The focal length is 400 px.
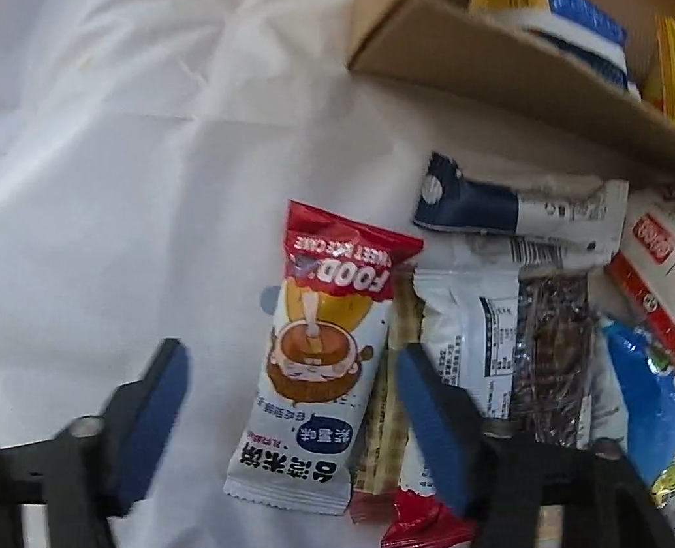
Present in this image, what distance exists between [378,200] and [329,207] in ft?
0.060

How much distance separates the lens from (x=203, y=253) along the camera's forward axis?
12.9 centimetres

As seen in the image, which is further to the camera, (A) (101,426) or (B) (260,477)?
(B) (260,477)

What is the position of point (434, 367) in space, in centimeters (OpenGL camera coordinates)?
(2.6, -2.5, -10.2)

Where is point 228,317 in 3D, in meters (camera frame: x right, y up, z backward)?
(-0.036, -0.015, -0.130)

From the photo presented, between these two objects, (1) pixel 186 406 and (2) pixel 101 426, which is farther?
(1) pixel 186 406

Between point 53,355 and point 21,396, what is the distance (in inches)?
0.94

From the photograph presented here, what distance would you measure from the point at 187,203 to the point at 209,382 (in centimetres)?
6.2

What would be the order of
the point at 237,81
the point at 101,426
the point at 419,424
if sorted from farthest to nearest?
1. the point at 237,81
2. the point at 419,424
3. the point at 101,426

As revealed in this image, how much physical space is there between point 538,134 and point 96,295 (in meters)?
0.193

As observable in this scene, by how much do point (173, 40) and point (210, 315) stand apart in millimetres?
114

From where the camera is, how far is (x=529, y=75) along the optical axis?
94mm

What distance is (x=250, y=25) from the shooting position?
0.471 feet

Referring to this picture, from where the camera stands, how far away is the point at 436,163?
0.473ft

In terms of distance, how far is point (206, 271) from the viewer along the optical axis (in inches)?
5.09

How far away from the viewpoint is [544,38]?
12.4cm

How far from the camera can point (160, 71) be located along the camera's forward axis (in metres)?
0.132

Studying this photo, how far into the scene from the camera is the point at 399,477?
121 mm

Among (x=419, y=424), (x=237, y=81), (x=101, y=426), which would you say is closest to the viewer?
(x=101, y=426)

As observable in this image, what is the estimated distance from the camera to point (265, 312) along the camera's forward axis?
13.2 centimetres

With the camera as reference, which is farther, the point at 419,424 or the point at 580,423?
the point at 580,423

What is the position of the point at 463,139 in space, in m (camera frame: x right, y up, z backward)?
(0.053, 0.054, -0.153)

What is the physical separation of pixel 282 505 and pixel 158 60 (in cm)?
17.8
